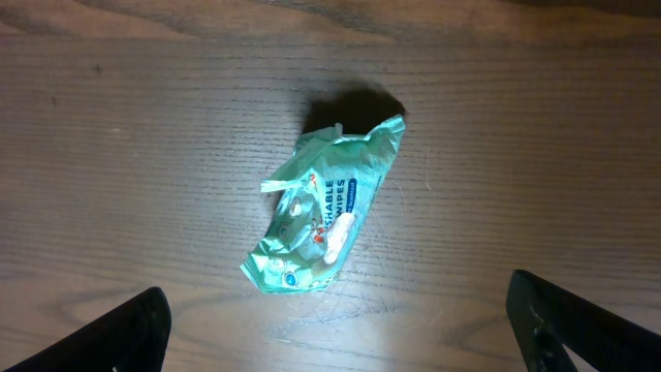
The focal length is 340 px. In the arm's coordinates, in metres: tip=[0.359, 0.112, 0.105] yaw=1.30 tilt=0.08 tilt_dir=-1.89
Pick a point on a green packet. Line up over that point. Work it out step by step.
Green packet: at (328, 179)
Where the gripper would land: (341, 191)
Gap right in the image ≈ -0.007 m
Gap up in the image ≈ 0.006 m
Image right, in the arm's axes = (cos(yaw), sin(yaw)) = (cos(1.30), sin(1.30)) = (0.267, 0.964)
Image up, in the arm's axes = (-sin(yaw), cos(yaw)) = (-0.964, 0.267)
Move = gap right × image right + gap up × image up = -0.007 × (0.267, 0.964) + 0.006 × (-0.964, 0.267) = (-0.008, -0.005) m
Goal = tip + move = (0.359, 0.112) + (-0.008, -0.005) = (0.351, 0.107) m
Distance to move = √((-0.008)² + (-0.005)²) = 0.009 m
Lined up before moving (within 0.02 m)? 0.009 < 0.02, so yes
